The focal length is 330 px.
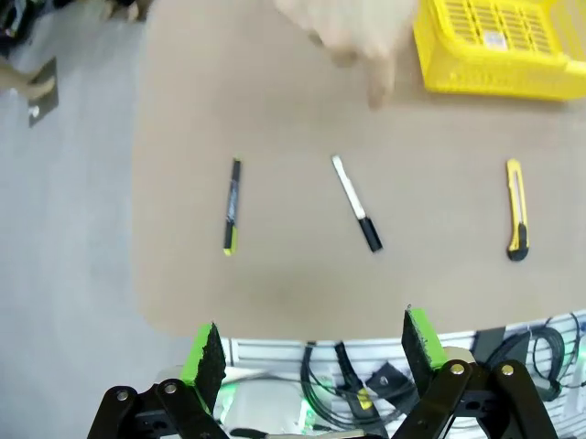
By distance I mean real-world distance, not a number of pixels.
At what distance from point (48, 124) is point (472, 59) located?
2038 mm

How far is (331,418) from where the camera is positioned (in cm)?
54.6

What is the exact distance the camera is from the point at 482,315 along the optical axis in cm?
40.7

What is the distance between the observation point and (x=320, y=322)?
43.5 centimetres

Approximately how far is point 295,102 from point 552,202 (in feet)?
1.361

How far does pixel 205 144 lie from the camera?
0.453 meters

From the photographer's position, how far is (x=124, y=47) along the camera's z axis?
1422mm

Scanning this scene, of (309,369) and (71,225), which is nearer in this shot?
(309,369)

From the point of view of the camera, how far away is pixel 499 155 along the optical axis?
0.403m

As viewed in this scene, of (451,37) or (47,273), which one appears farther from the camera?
(47,273)

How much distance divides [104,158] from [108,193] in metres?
0.177

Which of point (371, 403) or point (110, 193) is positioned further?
point (110, 193)

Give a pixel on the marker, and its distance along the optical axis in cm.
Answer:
(359, 214), 42.4 cm

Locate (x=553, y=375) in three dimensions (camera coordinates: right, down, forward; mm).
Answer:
(580, 340, 509)

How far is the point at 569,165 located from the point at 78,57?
2165mm

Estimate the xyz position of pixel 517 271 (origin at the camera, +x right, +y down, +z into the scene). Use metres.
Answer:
(0.328, 0.071, 0.400)

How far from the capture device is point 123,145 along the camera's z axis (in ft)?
4.658

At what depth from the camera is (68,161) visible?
146.6cm
